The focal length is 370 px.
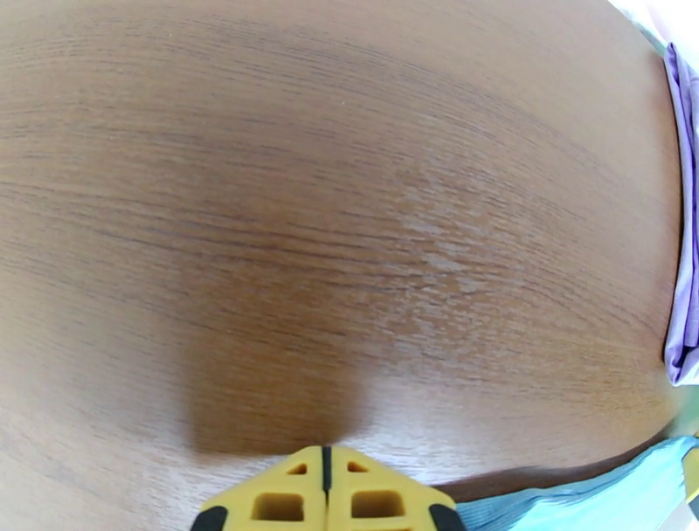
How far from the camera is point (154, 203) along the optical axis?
85mm

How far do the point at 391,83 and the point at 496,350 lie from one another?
0.086 metres

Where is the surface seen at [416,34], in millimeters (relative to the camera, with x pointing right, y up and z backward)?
(25, 74, -92)

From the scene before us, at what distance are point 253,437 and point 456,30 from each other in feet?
0.461

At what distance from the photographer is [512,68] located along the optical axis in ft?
0.321

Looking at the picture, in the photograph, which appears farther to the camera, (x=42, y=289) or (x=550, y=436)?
(x=550, y=436)

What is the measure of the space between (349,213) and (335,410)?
0.177 ft

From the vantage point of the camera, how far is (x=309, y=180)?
0.299 feet

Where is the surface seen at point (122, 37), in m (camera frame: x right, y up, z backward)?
(-0.064, 0.072, -0.077)

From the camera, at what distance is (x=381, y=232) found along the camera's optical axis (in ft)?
0.313

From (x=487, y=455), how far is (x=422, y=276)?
7.1 cm

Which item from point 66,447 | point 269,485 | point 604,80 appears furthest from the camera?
point 604,80

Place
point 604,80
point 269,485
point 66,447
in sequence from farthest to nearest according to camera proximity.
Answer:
1. point 604,80
2. point 66,447
3. point 269,485

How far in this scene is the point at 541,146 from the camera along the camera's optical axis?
0.102 m

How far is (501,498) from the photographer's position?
11.2 cm

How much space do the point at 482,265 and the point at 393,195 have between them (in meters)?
0.034

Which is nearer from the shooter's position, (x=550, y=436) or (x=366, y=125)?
(x=366, y=125)

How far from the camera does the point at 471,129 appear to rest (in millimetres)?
97

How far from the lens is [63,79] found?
7.5 cm

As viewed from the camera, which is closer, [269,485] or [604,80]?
[269,485]

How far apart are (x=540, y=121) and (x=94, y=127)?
0.139 metres

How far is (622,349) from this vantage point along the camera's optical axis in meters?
0.118

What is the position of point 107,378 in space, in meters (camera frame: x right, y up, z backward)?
(-0.065, -0.029, -0.087)
